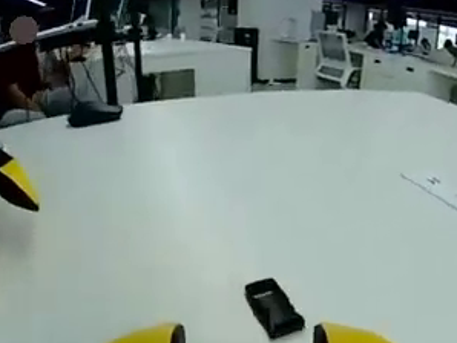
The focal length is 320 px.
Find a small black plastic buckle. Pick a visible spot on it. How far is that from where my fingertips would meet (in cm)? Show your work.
Where the fingertips would meet: pixel (279, 323), depth: about 12.8 cm
Small black plastic buckle: pixel (273, 308), depth: about 16.5 cm
Forward = object depth - fingertip depth = 16.5 - 12.8 = 3.7 cm
Right of the fingertips: about 0.0 cm
Down from the fingertips: about 0.7 cm
Total distance = sqrt(forward^2 + right^2 + down^2) = sqrt(3.7^2 + 0.0^2 + 0.7^2) = 3.8 cm
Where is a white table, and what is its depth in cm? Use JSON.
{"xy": [407, 284], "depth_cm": 18.9}
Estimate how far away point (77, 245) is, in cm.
21.7
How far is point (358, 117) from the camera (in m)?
0.541
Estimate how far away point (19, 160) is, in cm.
35.7
